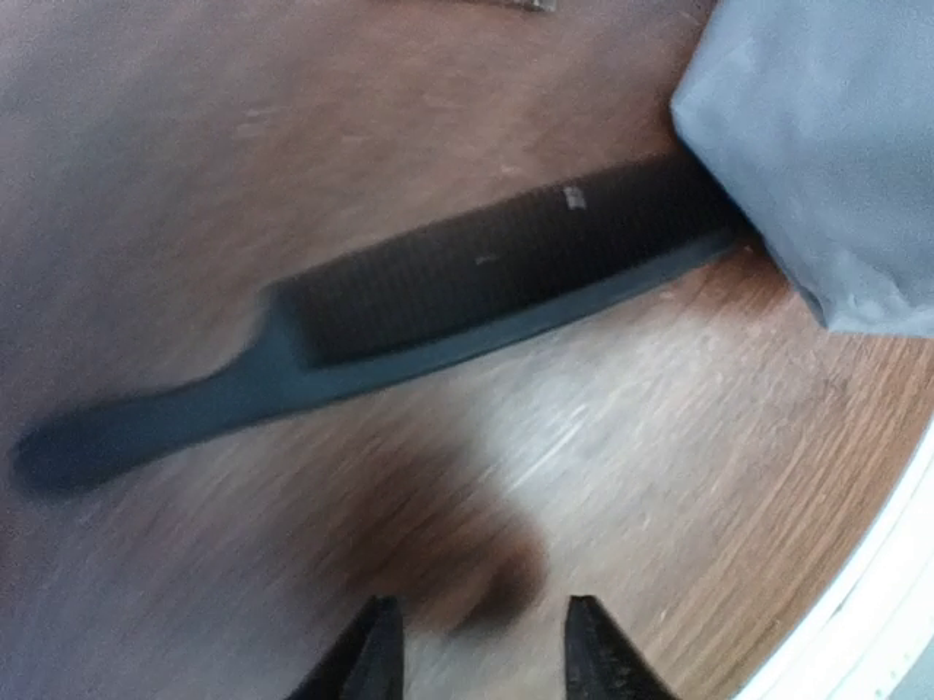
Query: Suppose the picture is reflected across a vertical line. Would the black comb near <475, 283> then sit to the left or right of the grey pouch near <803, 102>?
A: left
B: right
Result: B
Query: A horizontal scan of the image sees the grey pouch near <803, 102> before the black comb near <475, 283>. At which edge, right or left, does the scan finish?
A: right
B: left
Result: B
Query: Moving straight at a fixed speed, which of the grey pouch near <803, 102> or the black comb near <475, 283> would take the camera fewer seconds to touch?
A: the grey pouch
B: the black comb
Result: A
